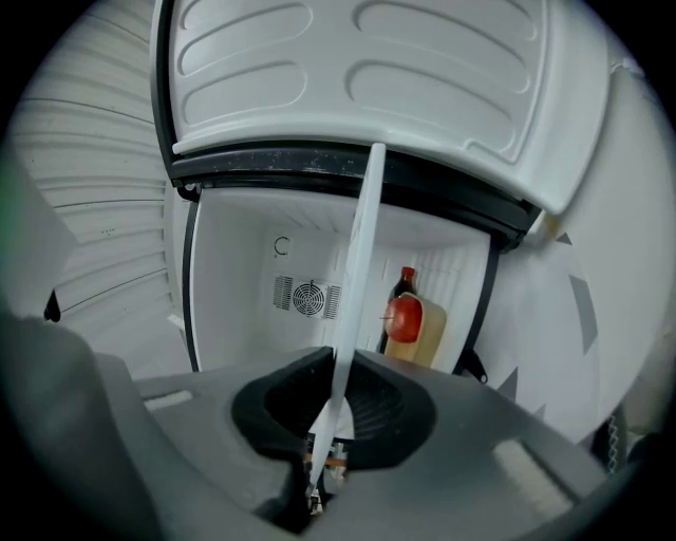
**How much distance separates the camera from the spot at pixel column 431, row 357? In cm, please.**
approx. 21.7cm

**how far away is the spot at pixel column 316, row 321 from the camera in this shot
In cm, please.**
approx. 40.9cm

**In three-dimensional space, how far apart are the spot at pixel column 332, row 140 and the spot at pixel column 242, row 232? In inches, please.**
approx. 10.7in

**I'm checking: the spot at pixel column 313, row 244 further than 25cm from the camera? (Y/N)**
Y

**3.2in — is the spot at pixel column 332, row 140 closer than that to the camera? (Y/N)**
N

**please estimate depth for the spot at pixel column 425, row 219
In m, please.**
approx. 0.171m

